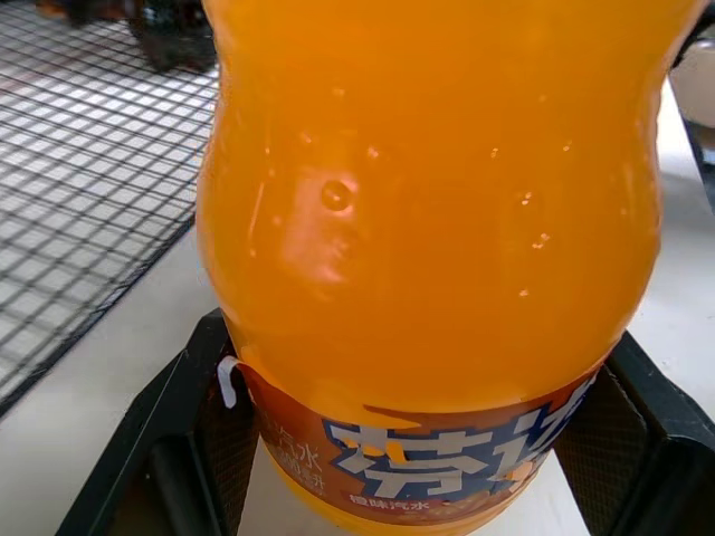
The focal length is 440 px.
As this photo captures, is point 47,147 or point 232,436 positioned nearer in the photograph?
point 232,436

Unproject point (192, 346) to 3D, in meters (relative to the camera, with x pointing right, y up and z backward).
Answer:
(-0.027, -0.013, -0.072)

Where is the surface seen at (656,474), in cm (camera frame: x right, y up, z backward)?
(4.1, -2.8, -6.0)

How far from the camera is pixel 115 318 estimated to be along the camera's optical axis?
0.488 feet

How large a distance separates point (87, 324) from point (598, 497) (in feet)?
0.497

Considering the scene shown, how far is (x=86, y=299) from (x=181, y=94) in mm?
149

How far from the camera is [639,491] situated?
0.203 feet

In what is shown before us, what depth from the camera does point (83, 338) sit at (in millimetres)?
143

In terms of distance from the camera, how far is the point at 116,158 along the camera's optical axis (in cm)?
20.8

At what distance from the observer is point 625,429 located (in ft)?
0.209

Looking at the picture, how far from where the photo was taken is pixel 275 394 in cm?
6.2

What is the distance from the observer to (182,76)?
266 millimetres

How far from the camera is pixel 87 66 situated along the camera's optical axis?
10.37 inches

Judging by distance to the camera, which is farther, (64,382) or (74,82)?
(74,82)

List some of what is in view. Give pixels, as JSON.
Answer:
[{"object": "bottle", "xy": [437, 223]}]

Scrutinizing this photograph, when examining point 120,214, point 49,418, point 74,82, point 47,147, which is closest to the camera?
point 49,418

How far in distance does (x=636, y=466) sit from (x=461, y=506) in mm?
26

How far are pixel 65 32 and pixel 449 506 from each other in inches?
14.26
